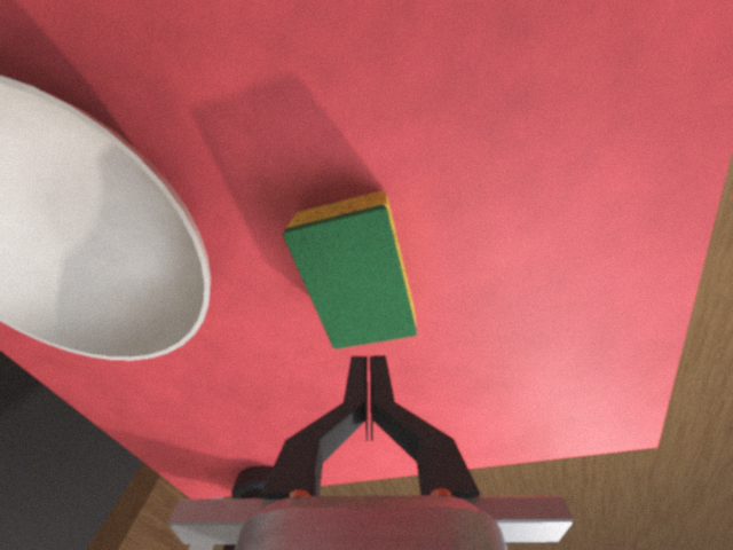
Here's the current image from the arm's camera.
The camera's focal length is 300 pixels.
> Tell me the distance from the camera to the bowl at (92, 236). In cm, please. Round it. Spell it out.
twenty-one centimetres
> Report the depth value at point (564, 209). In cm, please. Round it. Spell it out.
nineteen centimetres
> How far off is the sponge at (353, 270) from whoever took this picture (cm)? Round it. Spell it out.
eighteen centimetres
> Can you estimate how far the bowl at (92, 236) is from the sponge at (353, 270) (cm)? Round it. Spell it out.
eighteen centimetres
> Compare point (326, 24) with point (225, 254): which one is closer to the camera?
point (326, 24)
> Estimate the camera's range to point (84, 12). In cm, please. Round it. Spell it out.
fifteen centimetres
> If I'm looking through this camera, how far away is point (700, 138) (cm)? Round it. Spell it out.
sixteen centimetres
